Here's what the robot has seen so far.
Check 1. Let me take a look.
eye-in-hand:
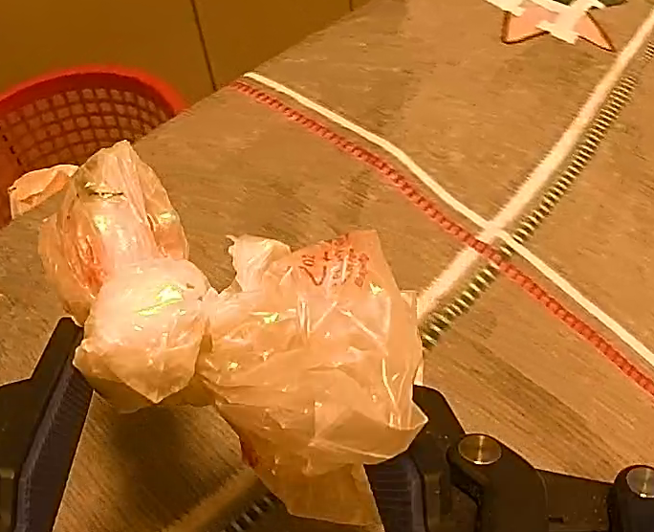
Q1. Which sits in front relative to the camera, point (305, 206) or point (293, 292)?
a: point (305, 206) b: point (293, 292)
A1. b

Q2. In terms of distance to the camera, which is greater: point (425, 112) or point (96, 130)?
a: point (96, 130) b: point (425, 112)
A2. a

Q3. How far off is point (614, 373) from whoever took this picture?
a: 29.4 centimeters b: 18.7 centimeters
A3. b

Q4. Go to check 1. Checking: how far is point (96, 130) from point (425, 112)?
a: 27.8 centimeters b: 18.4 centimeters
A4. a

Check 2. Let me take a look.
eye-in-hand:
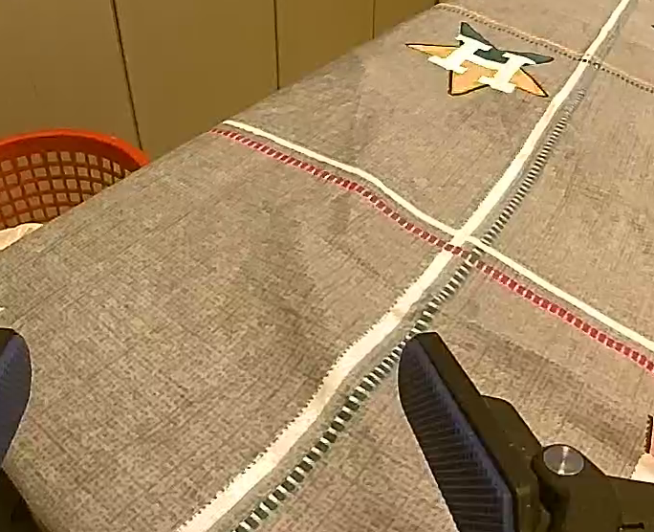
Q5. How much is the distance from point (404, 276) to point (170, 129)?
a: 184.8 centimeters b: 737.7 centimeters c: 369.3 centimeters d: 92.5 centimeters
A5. d

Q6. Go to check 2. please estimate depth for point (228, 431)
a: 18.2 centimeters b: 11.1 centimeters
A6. a

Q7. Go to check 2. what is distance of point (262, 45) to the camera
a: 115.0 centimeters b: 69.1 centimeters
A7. a

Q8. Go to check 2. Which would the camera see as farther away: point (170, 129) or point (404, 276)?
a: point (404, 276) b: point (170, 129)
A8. b

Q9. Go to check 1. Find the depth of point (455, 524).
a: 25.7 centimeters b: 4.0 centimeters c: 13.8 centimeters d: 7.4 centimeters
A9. d

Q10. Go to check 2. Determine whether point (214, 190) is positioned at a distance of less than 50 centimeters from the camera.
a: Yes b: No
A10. a

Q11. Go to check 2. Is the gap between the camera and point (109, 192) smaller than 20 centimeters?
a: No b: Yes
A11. a

